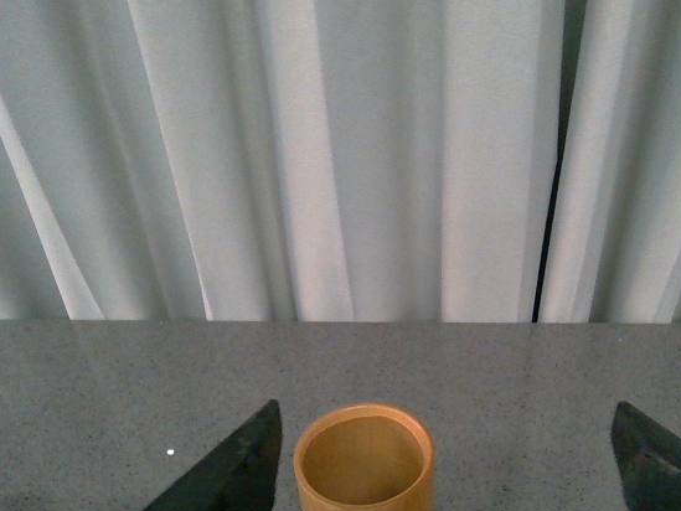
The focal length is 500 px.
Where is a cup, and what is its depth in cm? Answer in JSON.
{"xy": [365, 459], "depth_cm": 32.5}
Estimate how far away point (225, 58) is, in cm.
51.5
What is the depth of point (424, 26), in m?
0.506
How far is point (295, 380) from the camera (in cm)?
55.2
